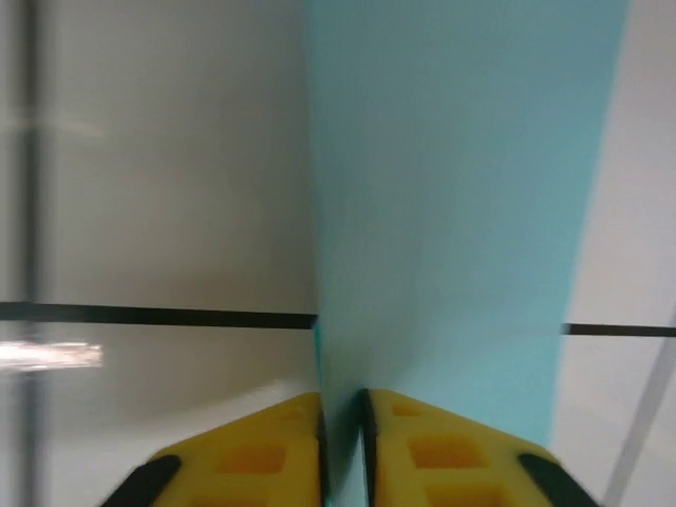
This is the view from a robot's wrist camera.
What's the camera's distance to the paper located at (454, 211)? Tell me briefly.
The estimated depth of the paper located at (454, 211) from the camera is 4.2 inches.
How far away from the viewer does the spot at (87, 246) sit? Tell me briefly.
Relative to the camera, the spot at (87, 246) sits at a depth of 3.3 inches.
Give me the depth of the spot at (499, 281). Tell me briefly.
The spot at (499, 281) has a depth from the camera of 4.6 inches.
